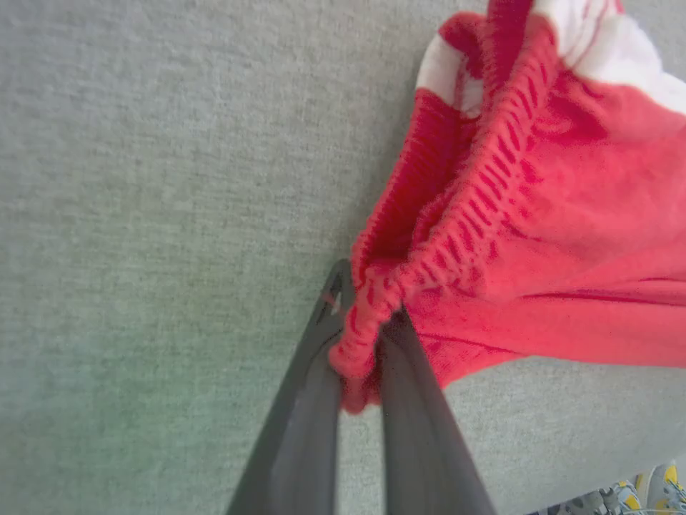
Question: Estimate the camera's range to the spot at pixel <675, 311>. In centimeters, please.
Answer: approx. 16.7 cm

Question: The spot at pixel <236, 359> further away than the spot at pixel <542, 471>?
Answer: no

Question: From where this photo was taken, how far away is the spot at pixel <578, 315>, in centimeters?
Answer: approx. 14.3 cm

Question: Estimate the distance between the camera and the spot at pixel <41, 130>. In centimeters, please.
Answer: approx. 7.8 cm

Question: How distant is the spot at pixel <542, 471> from the spot at pixel <578, 315>, in centimeters?
Answer: approx. 7.5 cm

